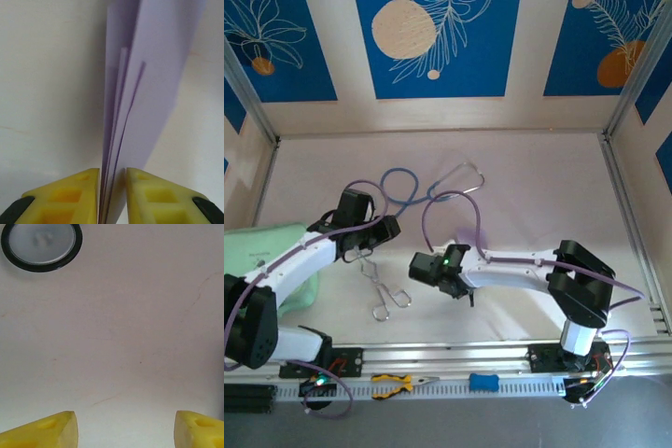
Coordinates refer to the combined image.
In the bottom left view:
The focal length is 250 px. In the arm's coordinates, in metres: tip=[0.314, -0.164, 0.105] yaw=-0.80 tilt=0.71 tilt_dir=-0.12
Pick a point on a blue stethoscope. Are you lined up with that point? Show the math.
Blue stethoscope: at (42, 239)
Spot straight below the gripper: (51, 380)
Offset right in the picture: about -0.007 m
Offset up in the picture: about 0.089 m
Picture right, in the arm's axes = (cos(yaw), sin(yaw)) = (cos(-0.80), sin(-0.80)) = (0.697, -0.717)
Picture up, in the arm's axes = (-sin(yaw), cos(yaw)) = (0.717, 0.697)
Move = offset right * picture right + offset up * picture up = -0.007 * (0.697, -0.717) + 0.089 * (0.717, 0.697) = (0.059, 0.067) m
New position = tip + move = (0.314, -0.164) + (0.059, 0.067) = (0.373, -0.097) m
Length of the move = sqrt(0.059^2 + 0.067^2) = 0.089 m
Lined up (within 0.02 m)? 0.089 >= 0.02, so no
